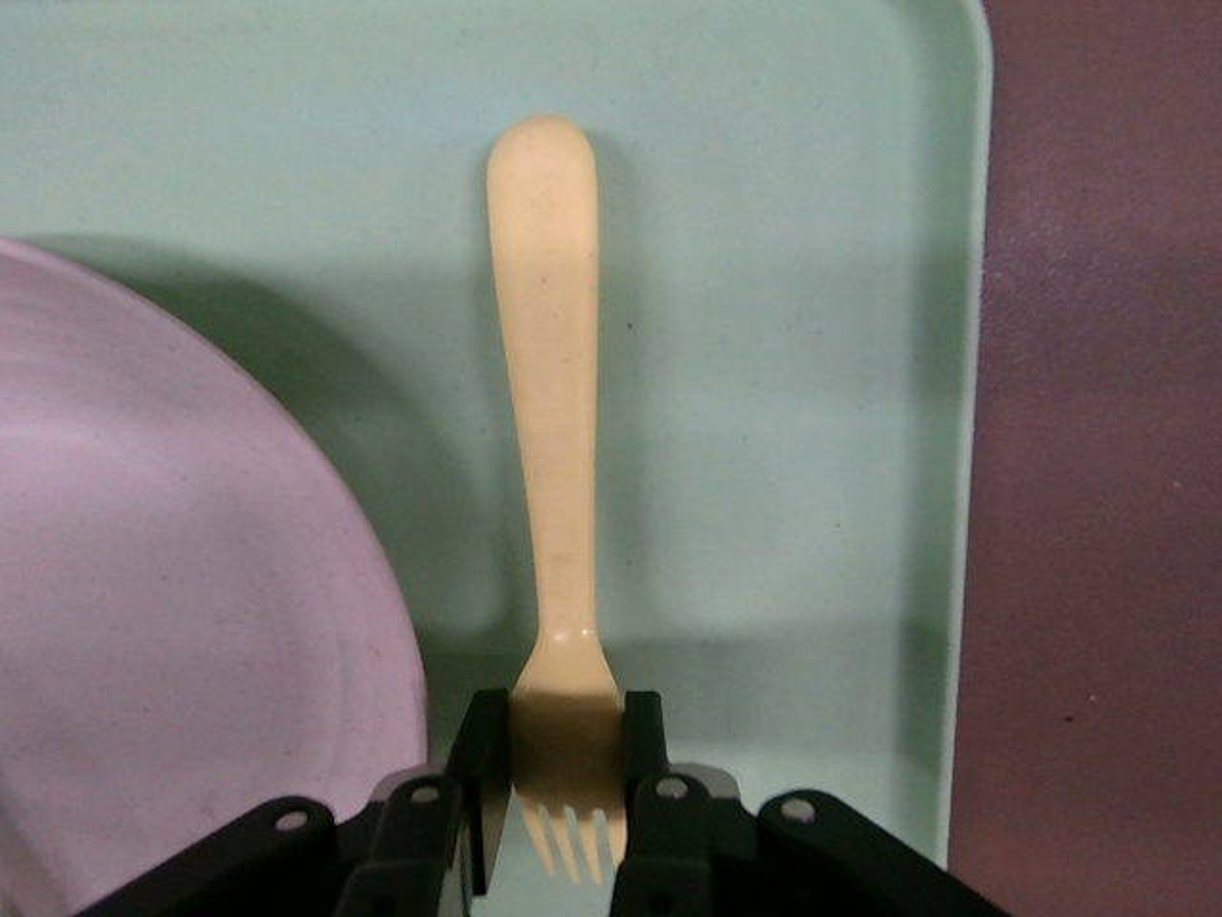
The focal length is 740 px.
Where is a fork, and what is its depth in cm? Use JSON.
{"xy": [566, 707], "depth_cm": 14.6}
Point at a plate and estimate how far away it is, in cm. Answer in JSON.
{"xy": [210, 654], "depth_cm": 17.1}
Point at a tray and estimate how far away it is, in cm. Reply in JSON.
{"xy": [264, 163], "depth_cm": 15.1}
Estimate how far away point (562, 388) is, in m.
0.140
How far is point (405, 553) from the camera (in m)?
0.168
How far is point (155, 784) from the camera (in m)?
0.177
